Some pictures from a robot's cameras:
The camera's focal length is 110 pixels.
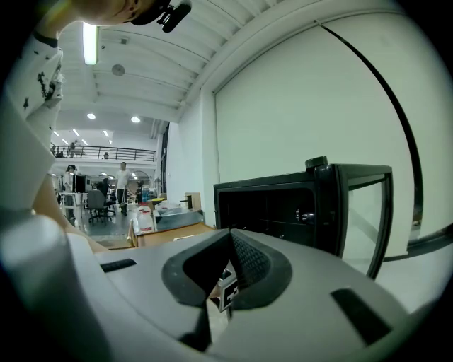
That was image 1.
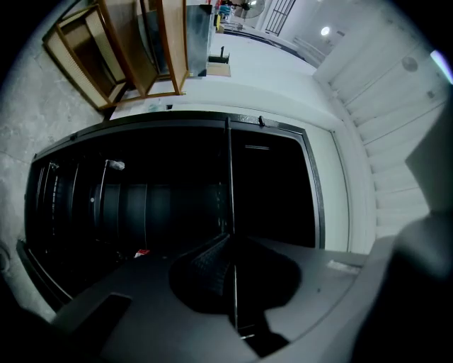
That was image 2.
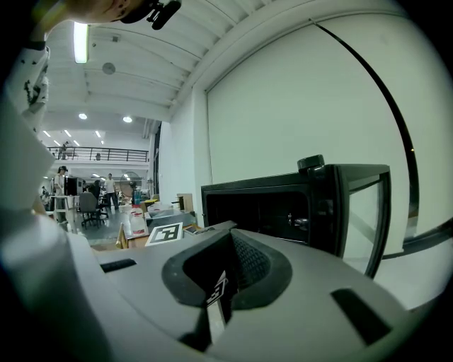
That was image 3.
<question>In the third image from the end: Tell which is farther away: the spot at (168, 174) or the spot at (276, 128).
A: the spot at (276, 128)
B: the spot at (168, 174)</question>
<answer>B</answer>
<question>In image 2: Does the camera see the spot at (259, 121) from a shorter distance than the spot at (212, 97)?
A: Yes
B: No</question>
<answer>A</answer>
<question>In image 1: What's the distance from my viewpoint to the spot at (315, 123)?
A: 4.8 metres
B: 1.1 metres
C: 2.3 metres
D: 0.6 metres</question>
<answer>D</answer>
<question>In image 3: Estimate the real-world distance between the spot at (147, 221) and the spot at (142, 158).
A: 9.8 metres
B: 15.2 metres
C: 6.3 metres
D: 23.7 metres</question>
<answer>C</answer>
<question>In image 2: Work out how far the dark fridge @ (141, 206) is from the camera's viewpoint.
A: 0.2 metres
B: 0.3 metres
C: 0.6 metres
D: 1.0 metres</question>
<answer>B</answer>
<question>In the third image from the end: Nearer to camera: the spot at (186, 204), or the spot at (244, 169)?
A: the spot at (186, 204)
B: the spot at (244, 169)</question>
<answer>B</answer>
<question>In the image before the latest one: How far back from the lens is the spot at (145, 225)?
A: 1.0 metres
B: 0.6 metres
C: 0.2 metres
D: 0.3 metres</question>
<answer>D</answer>
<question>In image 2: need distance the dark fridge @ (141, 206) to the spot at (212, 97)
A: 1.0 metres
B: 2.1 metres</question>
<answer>A</answer>
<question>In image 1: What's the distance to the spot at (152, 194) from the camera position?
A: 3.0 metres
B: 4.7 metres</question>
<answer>B</answer>
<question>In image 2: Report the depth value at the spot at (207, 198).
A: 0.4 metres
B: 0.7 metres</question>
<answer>A</answer>
